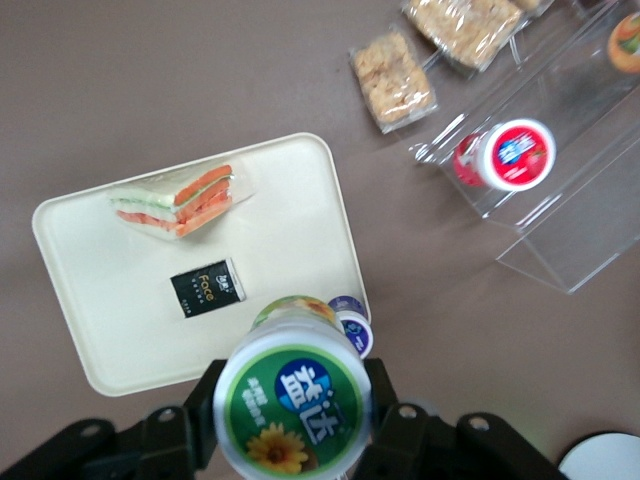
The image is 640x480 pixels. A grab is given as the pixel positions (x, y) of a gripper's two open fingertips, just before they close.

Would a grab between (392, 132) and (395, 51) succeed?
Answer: No

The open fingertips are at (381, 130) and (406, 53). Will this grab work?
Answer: No

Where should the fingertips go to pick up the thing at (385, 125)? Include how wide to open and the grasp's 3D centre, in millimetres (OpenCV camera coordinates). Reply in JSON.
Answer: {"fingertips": [[353, 94], [428, 68]], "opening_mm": 87, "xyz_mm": [73, -176, 425]}

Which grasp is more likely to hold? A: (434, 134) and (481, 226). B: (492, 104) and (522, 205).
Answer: B

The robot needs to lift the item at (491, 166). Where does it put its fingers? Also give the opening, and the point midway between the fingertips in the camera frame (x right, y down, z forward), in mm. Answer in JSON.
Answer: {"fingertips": [[498, 112], [504, 202]], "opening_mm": 76, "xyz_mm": [150, -70, 324]}

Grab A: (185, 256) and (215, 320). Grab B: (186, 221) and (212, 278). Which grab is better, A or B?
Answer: A

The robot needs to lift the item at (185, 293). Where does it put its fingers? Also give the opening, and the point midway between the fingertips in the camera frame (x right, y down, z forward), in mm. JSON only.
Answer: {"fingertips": [[200, 256], [221, 313]], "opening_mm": 77, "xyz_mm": [-142, 56, 484]}

